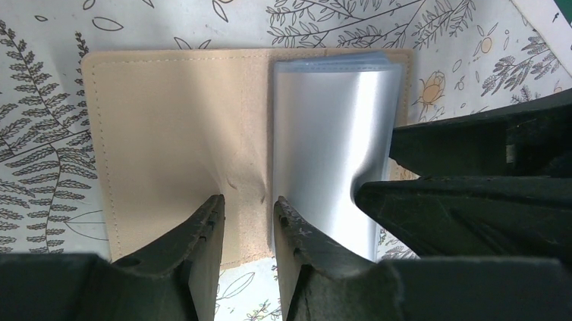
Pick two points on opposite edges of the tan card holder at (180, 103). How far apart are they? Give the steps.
Actual size: about 10.5 cm
Edge pixels: (227, 50), (230, 266)
Size in pixels = sqrt((230 - 227)^2 + (266 - 50)^2) = 216 px
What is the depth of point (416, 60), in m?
0.18
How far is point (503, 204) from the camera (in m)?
0.10
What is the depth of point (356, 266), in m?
0.07
